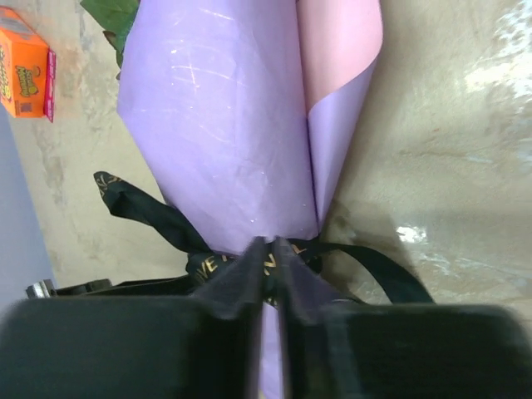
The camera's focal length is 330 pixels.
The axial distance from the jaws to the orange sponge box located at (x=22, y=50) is 32.1 cm.
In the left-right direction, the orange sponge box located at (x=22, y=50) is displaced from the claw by 30.8 cm to the left.
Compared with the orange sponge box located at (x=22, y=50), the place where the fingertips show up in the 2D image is lower.
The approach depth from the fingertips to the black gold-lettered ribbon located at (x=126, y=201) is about 6.5 cm.
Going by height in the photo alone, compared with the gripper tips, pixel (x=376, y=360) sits lower.
